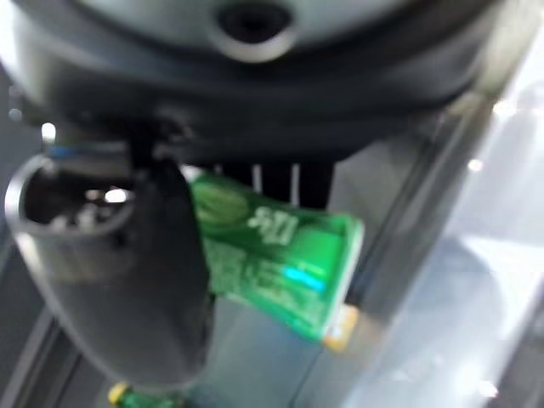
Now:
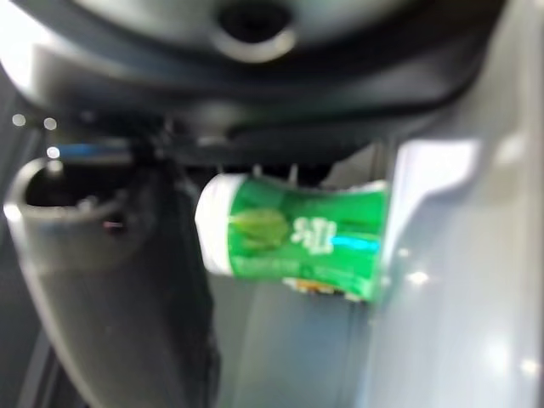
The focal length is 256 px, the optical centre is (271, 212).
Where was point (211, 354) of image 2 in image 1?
on the gripper
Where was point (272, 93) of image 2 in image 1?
on the gripper
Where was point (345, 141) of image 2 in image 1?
on the gripper
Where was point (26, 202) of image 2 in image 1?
on the gripper
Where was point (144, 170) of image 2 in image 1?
on the gripper
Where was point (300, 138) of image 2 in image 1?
on the gripper
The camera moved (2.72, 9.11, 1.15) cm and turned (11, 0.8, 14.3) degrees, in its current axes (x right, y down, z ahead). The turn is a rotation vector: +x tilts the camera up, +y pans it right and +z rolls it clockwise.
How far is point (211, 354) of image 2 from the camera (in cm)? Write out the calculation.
In image 1: it moves with the camera, so can't triangulate
Depth ≈ 8.1 cm
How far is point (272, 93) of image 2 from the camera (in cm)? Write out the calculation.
In image 1: it moves with the camera, so can't triangulate
Depth ≈ 4.7 cm
